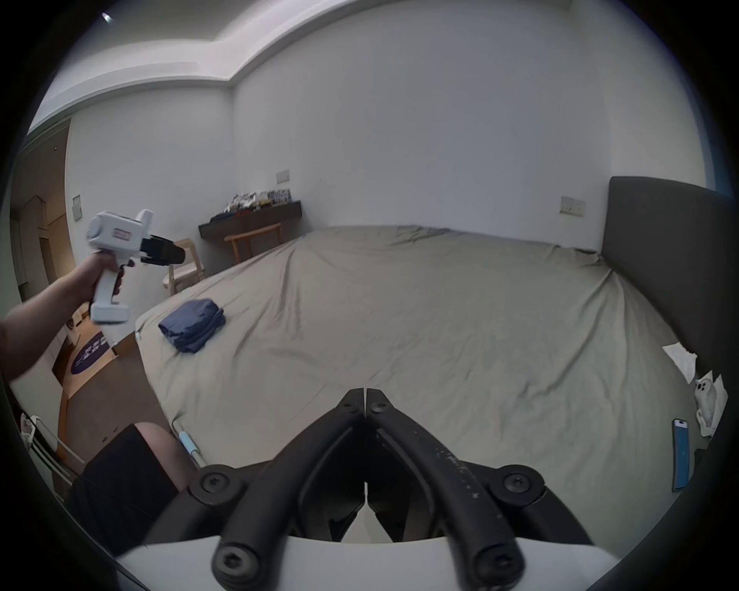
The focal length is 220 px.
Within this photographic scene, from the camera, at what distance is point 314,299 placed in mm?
684

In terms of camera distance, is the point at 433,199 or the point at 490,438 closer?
the point at 490,438

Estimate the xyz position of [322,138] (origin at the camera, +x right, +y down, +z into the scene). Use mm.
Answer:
(-351, -1184, 1342)

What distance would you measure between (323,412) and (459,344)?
305mm

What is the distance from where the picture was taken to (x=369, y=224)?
153.0cm

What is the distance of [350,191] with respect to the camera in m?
1.470

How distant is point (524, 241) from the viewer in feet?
3.588

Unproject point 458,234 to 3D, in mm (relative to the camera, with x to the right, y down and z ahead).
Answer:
(569, -389, 1283)

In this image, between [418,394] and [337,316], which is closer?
[418,394]

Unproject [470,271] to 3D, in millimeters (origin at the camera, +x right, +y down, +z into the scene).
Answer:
(391, -95, 783)

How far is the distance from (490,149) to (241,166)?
7.503ft

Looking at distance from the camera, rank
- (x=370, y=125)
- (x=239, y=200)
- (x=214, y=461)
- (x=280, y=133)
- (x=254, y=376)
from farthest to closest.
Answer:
(x=239, y=200) → (x=280, y=133) → (x=370, y=125) → (x=254, y=376) → (x=214, y=461)

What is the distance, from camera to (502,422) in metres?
0.261

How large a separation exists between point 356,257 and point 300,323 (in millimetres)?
557

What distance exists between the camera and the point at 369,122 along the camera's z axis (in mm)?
1164

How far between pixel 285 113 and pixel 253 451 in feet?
7.072

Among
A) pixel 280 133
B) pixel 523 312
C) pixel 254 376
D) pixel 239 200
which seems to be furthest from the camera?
pixel 239 200

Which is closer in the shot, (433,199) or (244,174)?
(433,199)

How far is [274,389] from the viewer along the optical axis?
0.363 meters

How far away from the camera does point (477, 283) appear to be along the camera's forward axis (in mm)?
687

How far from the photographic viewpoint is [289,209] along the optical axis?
1.645 metres

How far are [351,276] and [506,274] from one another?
1.986 feet

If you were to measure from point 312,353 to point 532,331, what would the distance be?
52.4cm
